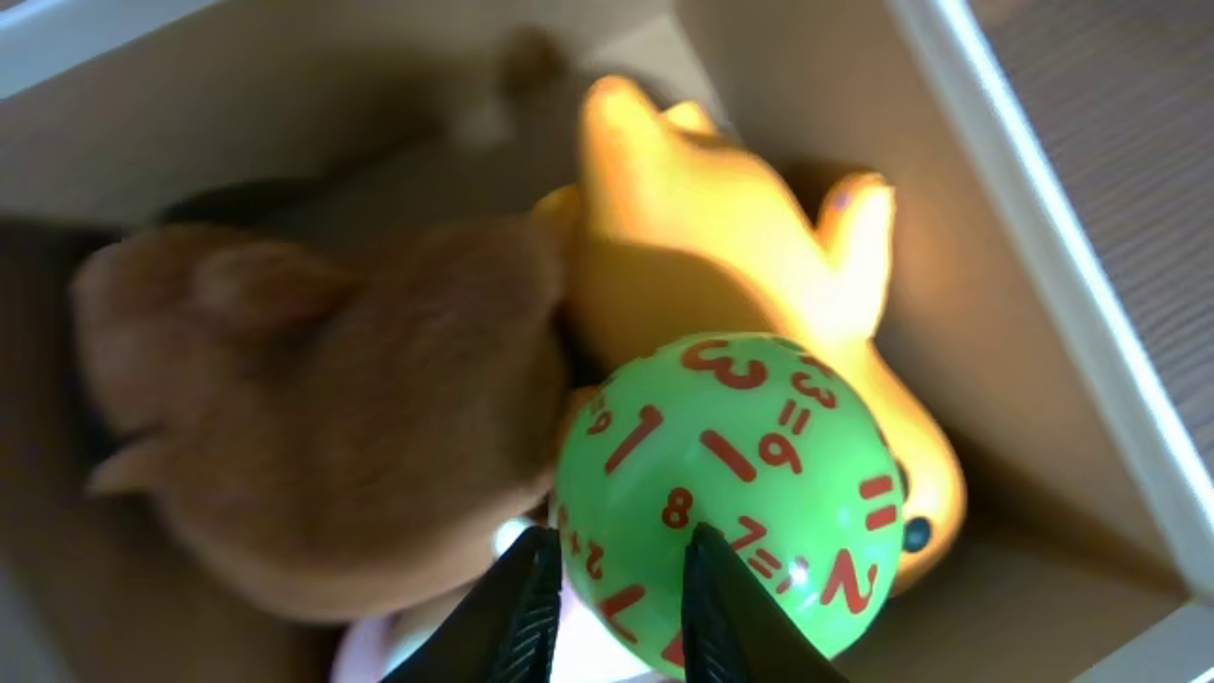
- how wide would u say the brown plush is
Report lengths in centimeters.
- The width across the brown plush works out to 8.8 cm.
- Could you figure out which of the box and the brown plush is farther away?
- Between the box and the brown plush, the object deeper in the scene is the box.
